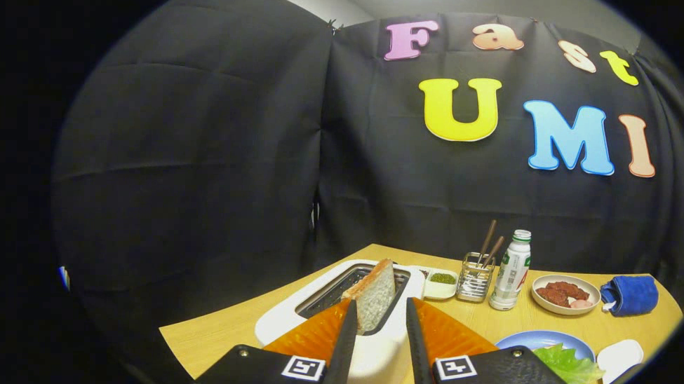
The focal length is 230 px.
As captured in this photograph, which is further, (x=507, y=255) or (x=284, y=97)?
(x=284, y=97)

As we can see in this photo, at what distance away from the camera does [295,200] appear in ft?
2.952

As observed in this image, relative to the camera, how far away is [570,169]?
460 millimetres

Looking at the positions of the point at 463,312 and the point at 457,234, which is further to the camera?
the point at 457,234

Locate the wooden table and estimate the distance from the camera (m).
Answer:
(222,338), 0.284 m

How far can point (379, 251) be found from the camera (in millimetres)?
794

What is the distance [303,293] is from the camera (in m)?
0.219

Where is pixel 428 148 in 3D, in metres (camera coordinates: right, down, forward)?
(0.308, -0.186, 0.769)

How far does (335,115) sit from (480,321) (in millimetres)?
967

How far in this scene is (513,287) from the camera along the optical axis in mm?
314

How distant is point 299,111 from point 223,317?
85.1cm

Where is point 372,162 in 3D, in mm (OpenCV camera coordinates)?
(114, -133, 863)

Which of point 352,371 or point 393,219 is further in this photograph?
point 393,219

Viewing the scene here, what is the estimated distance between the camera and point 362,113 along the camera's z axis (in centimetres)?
88.4

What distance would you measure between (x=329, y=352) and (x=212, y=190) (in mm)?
714

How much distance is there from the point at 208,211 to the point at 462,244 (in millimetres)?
872

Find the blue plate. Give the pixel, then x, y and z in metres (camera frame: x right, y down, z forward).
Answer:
[530, 339], at (0.291, 0.277, 0.181)

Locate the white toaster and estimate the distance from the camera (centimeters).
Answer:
(376, 359), 11.3 centimeters

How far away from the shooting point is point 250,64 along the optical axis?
25.88 inches

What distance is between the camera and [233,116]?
26.26 inches
